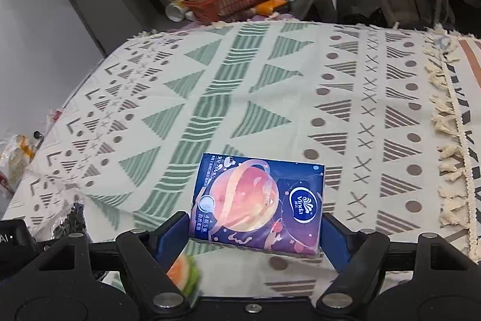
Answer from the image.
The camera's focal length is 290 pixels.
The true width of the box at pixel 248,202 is 6.1cm.
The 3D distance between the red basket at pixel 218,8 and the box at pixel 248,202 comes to 53.6cm.
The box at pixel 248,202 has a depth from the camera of 13.2cm.
